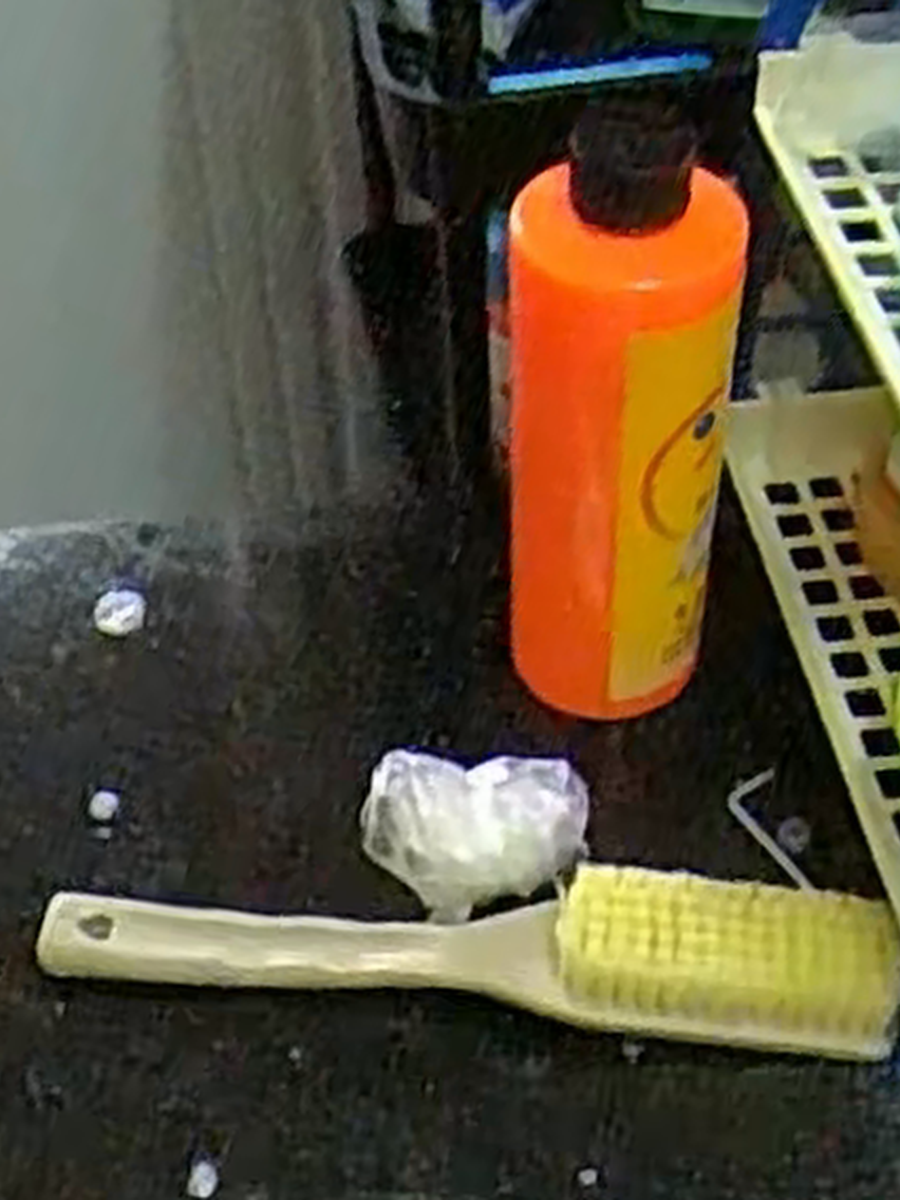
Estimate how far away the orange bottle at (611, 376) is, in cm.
44.4
